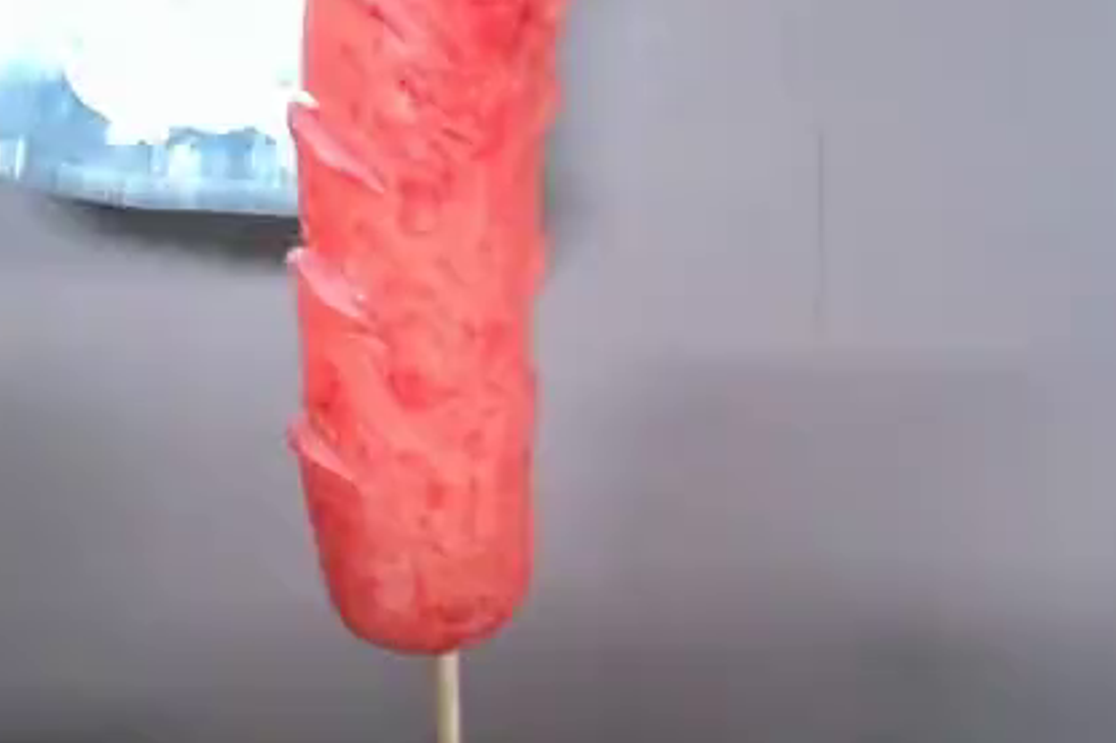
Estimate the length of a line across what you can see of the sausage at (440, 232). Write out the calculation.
Physical size ~ 2.4 cm
Edges: (304, 222), (542, 241)
Size in pixels = sqrt((542 - 304)**2 + (241 - 222)**2) = 239 px
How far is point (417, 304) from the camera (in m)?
0.103
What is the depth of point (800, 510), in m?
0.306
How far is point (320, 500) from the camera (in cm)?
11.3
